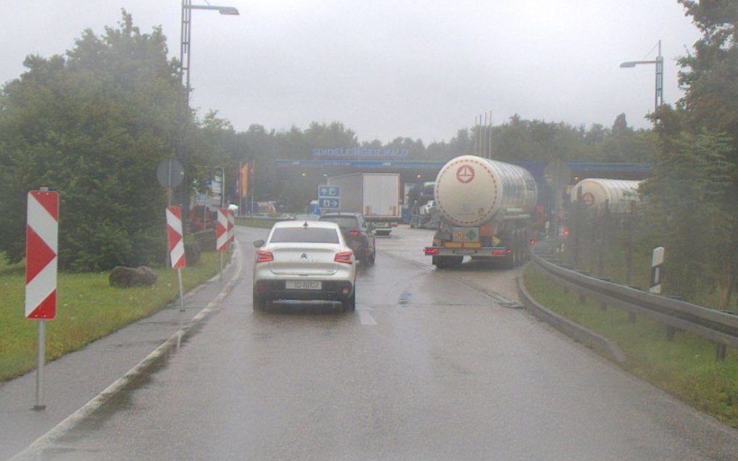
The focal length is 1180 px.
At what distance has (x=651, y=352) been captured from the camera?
546 inches

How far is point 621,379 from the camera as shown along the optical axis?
1229cm

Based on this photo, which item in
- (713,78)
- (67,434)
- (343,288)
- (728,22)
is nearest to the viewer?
(67,434)

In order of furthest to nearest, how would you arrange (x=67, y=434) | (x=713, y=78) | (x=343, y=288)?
(x=713, y=78) → (x=343, y=288) → (x=67, y=434)

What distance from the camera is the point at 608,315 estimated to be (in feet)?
57.4

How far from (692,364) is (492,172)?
882 inches

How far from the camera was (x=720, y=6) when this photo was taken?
26.3 m

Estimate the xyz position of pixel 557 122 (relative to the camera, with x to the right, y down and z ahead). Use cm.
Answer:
(557, -306, 3491)

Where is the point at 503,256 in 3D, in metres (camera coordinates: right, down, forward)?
(4.01, 0.73, 35.04)

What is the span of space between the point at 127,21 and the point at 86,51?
339 cm

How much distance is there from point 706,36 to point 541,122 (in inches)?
339

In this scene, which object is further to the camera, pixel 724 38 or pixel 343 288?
pixel 724 38

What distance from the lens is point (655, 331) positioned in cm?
1521

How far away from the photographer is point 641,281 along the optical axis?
14.6 m

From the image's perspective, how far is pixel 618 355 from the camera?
14.4 m

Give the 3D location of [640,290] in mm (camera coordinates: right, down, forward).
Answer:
(3876, 820, 16770)

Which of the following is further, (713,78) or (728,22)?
(728,22)

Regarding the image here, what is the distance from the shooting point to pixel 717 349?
13878 millimetres

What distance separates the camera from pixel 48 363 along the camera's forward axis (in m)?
12.7

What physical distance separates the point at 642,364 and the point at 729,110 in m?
11.7

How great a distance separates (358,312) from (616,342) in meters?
5.58

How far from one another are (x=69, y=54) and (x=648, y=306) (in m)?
50.2
